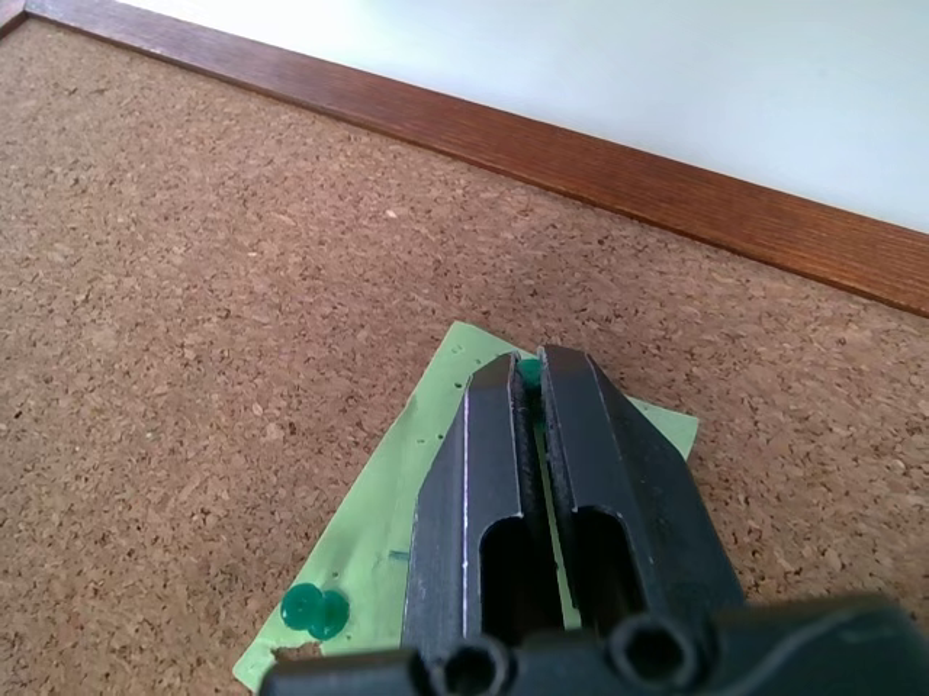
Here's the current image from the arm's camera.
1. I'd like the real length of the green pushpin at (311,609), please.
about 0.5 inches
